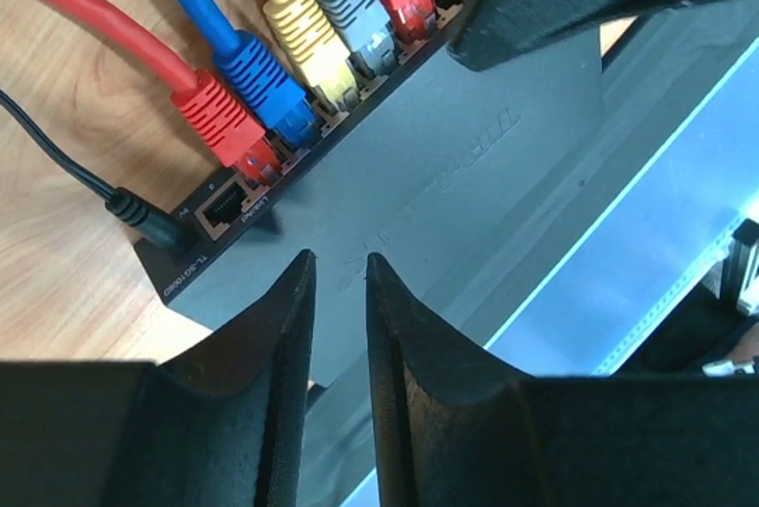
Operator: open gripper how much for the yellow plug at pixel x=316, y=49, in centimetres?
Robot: 1.4cm
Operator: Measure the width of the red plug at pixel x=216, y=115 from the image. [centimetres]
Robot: 1.2cm
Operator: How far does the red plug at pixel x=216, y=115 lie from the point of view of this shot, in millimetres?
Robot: 128mm
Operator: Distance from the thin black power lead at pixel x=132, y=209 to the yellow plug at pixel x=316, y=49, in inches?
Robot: 2.3in
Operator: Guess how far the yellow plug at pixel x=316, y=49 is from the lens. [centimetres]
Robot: 13.4cm
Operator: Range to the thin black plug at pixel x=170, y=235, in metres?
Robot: 0.138m
